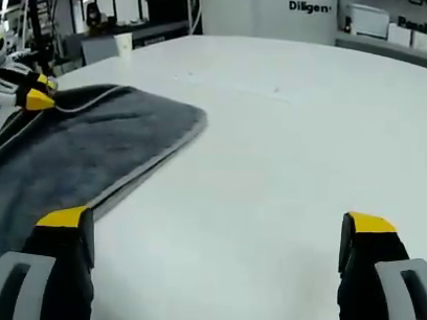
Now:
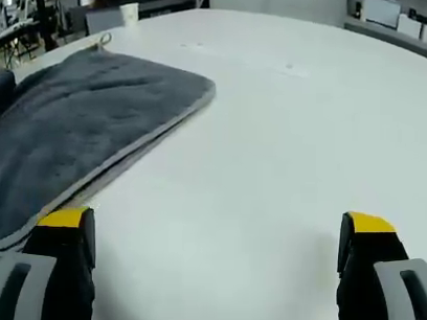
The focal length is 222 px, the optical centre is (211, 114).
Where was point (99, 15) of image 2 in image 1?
[95, 43]
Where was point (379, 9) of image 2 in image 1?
[368, 21]
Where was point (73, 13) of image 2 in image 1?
[69, 40]
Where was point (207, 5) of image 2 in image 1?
[200, 31]
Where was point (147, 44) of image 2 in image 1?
[140, 75]
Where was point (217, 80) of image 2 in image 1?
[209, 109]
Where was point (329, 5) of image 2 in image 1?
[319, 22]
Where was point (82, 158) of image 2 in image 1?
[81, 189]
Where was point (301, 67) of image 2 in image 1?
[289, 91]
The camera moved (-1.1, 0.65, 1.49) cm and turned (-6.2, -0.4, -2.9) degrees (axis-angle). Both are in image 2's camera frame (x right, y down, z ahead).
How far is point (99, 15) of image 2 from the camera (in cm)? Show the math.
Same point in image 1: (95, 43)
Lens distortion: too large to triangulate
Depth by eye ≈ 224.3 cm
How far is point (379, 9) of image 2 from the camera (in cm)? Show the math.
Same point in image 1: (368, 21)
Lens distortion: too large to triangulate
Depth by eye ≈ 139.5 cm
